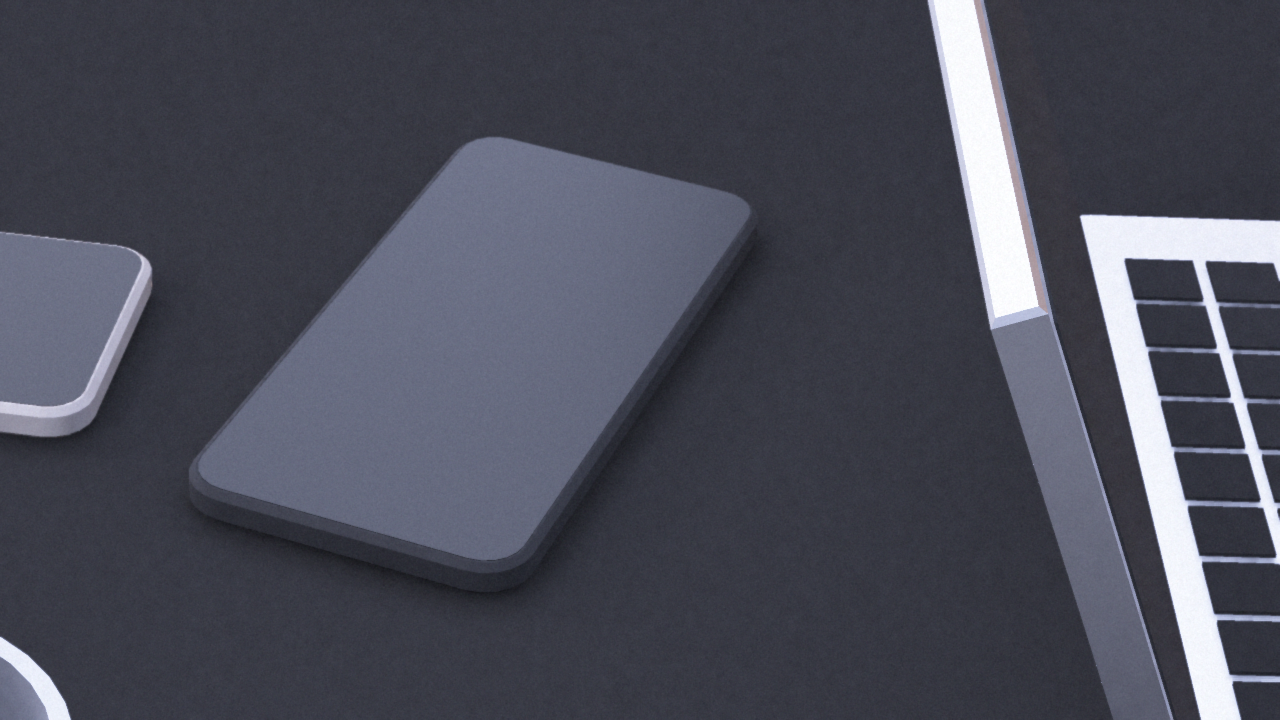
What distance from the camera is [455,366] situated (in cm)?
75.9

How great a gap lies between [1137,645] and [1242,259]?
32.1 centimetres

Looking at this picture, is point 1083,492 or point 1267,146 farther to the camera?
point 1267,146

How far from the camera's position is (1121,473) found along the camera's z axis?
577 millimetres

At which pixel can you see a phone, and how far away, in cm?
[477,365], 75.9 cm

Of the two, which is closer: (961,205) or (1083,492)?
(1083,492)

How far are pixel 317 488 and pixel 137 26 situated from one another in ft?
0.71

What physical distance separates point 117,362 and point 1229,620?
0.25 m

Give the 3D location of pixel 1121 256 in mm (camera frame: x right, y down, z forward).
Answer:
(112, -24, 803)

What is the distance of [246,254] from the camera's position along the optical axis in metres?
0.81

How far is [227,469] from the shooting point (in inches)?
28.47

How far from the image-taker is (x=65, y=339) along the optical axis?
0.76 m

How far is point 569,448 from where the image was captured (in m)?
0.74

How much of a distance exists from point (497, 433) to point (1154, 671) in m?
0.26

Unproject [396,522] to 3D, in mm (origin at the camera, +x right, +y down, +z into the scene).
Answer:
(-50, 33, 711)

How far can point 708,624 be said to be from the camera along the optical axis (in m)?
0.70

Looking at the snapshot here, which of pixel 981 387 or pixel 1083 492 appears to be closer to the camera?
pixel 1083 492

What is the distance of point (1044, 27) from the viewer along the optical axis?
3.008 feet
